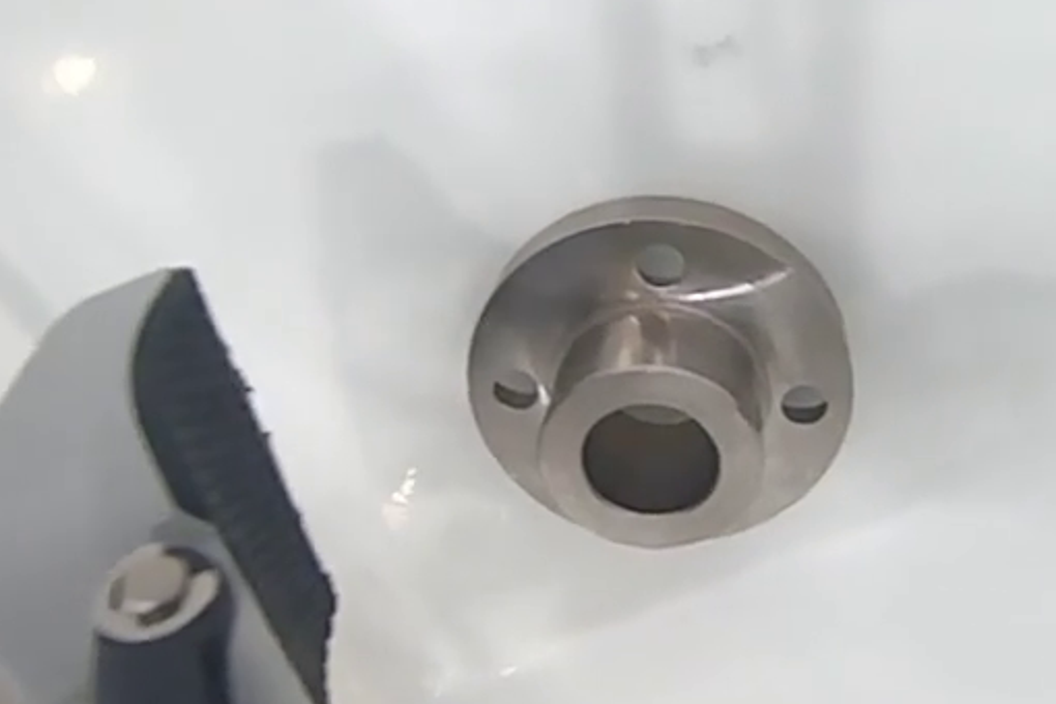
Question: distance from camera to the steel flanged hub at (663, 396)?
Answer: 12.9 centimeters

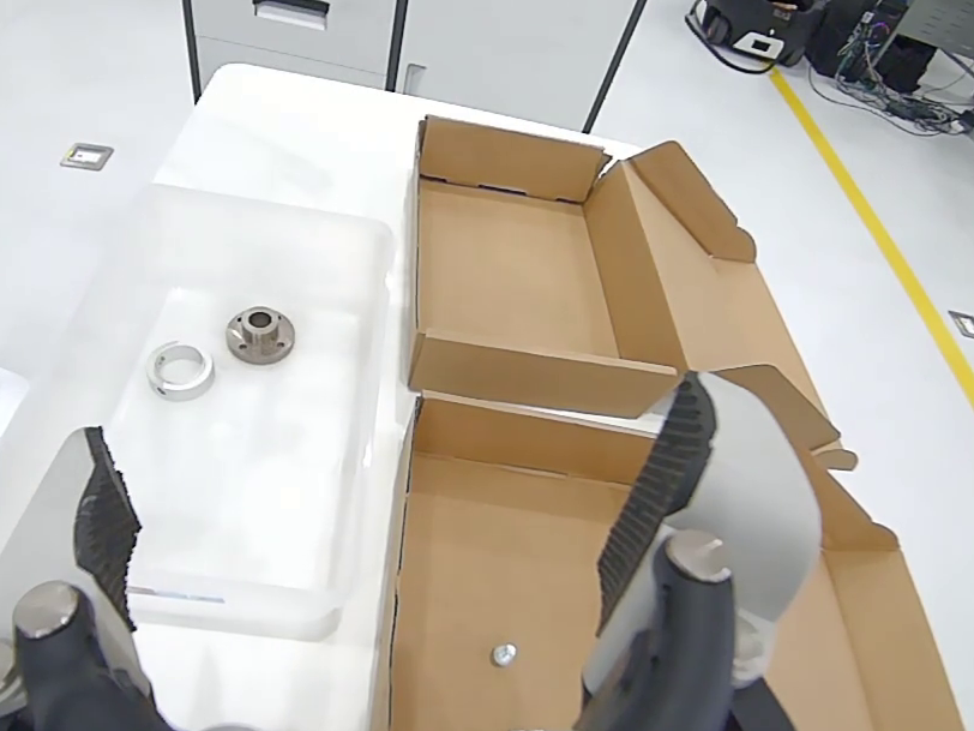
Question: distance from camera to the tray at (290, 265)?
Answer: 50.1 centimeters

